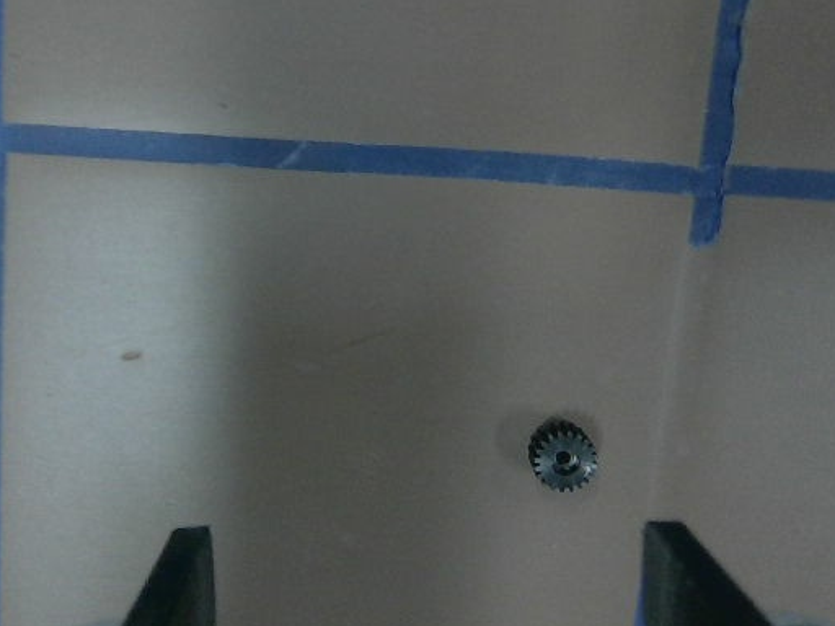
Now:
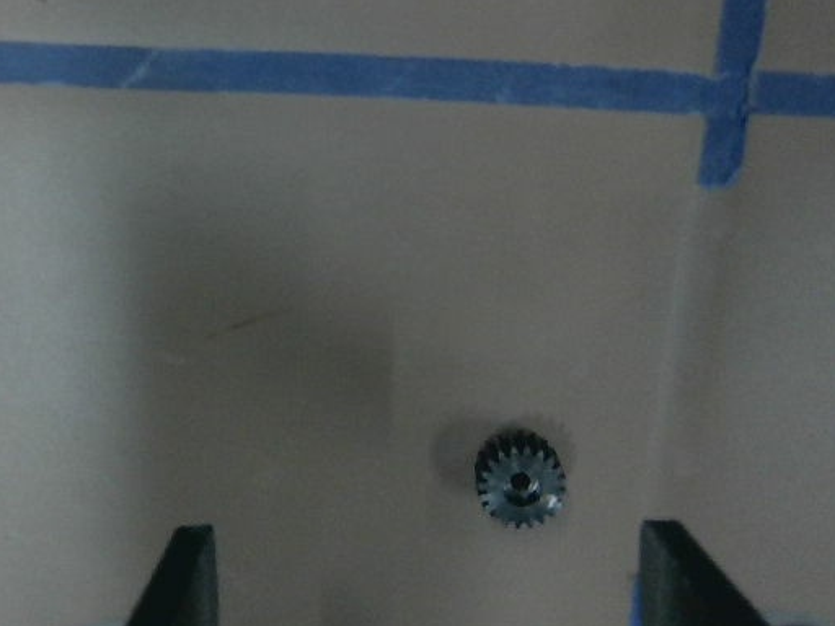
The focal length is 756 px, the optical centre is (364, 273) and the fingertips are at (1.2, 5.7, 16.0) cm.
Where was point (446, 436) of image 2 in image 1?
[506, 424]
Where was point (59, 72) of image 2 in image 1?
[232, 157]
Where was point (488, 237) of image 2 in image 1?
[539, 278]
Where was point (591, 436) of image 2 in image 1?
[614, 425]
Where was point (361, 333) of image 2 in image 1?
[444, 348]
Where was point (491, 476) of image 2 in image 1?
[543, 453]
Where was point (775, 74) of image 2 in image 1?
[742, 167]
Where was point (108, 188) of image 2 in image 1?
[262, 239]
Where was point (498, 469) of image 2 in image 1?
[548, 447]
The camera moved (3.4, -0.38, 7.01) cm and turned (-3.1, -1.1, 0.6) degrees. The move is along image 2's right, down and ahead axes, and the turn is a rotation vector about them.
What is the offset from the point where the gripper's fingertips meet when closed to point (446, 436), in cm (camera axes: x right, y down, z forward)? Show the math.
In image 1: (506, 424)
Lens distortion: small
Corrected for the turn = (506, 424) rotated by (3.1, 1.1, -0.6) degrees = (521, 381)
Shift in x = 521 - 446 = 75 px
Pixels from centre = 521 - 364 = 157 px
Depth = (focal length * move right - pixels from centre * move ahead) / shift = (756 * 3.4 - 157 * 7.01) / 75 = (2570.4 - 1100.57) / 75 = 1469.83 / 75 = 19.6 cm
Right of the camera = (x - centre x) * depth / focal length = (446 - 364) * 19.6 / 756 = 2.1 cm
Down from the camera = (y - centre y) * depth / focal length = (436 - 273) * 19.6 / 756 = 4.2 cm
From the fingertips = (right, down, depth) - fingertips = (2.1, 4.2, 19.6) - (1.2, 5.7, 16.0) = (0.9, -1.5, 3.6) cm
If I closed now, would that point be between the fingertips? no
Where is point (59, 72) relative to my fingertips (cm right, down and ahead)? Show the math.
In image 1: (232, 157)
Lens distortion: small
Corrected for the turn = (232, 157) rotated by (3.1, 1.1, -0.6) degrees = (244, 117)
Shift in x = 244 - 59 = 185 px
Pixels from centre = 244 - 364 = -120 px
Depth = (focal length * move right - pixels from centre * move ahead) / shift = (756 * 3.4 - (-120) * 7.01) / 185 = (2570.4 - (-841.2)) / 185 = 3411.6 / 185 = 18.4 cm
Right of the camera = (x - centre x) * depth / focal length = (59 - 364) * 18.4 / 756 = -7.4 cm
Down from the camera = (y - centre y) * depth / focal length = (72 - 273) * 18.4 / 756 = -4.9 cm
From the fingertips = (right, down, depth) - fingertips = (-7.4, -4.9, 18.4) - (1.2, 5.7, 16.0) = (-8.6, -10.6, 2.4) cm
If I closed now, would that point be between the fingertips? no
